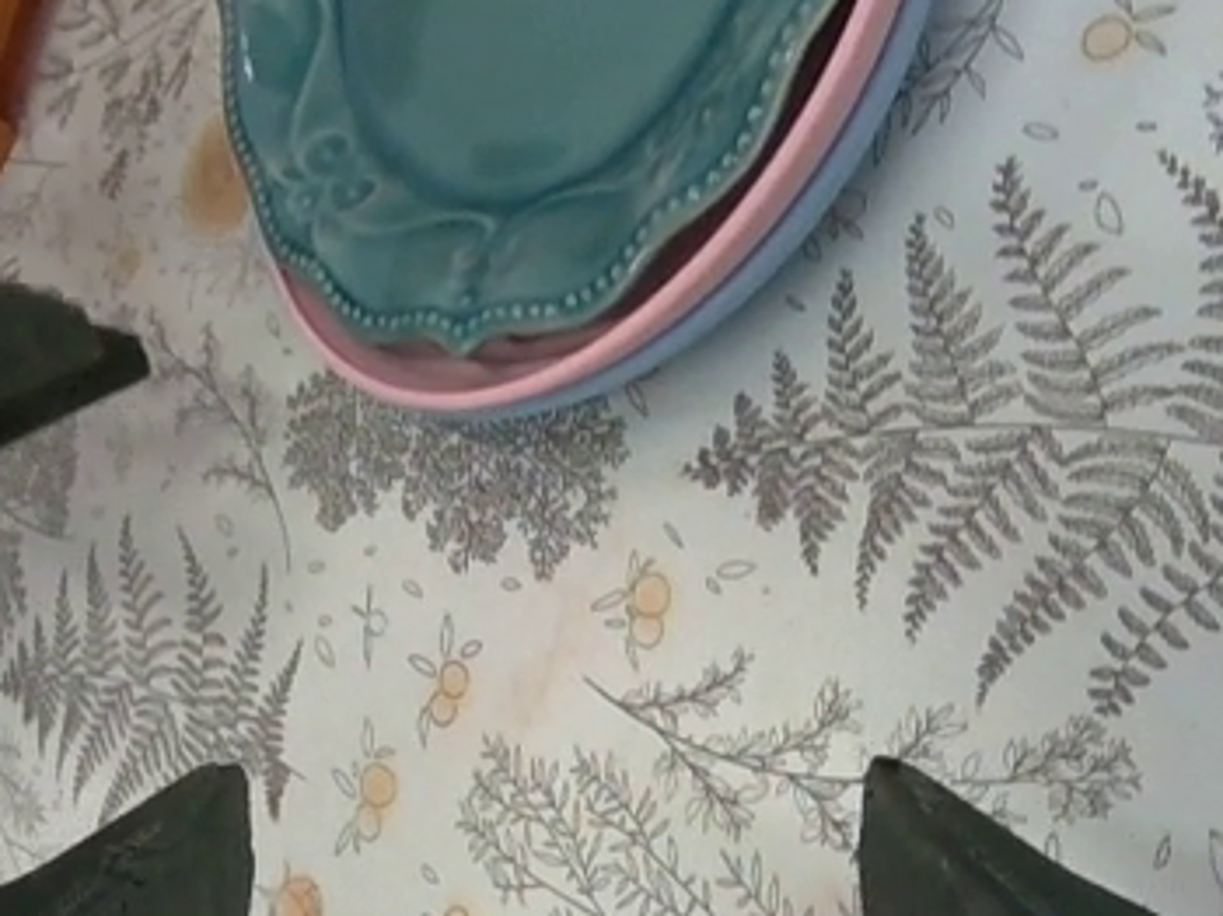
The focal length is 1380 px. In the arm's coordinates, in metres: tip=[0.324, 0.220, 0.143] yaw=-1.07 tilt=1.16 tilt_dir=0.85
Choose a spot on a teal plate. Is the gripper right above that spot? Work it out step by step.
Teal plate: at (550, 12)
Going straight down, the gripper lands at: (1007, 818)
Offset right in the picture ~ -0.079 m
Offset up in the picture ~ 0.174 m
Picture right, in the arm's axes = (cos(yaw), sin(yaw)) = (cos(-1.07), sin(-1.07)) = (0.480, -0.877)
Picture up, in the arm's axes = (-sin(yaw), cos(yaw)) = (0.877, 0.480)
Move = offset right * picture right + offset up * picture up = -0.079 * (0.480, -0.877) + 0.174 * (0.877, 0.480) = (0.115, 0.153) m
Goal = tip + move = (0.324, 0.220) + (0.115, 0.153) = (0.439, 0.373) m
Distance to move = sqrt(0.115**2 + 0.153**2) = 0.191 m
Lined up (within 0.02 m)? 0.191 >= 0.02, so no
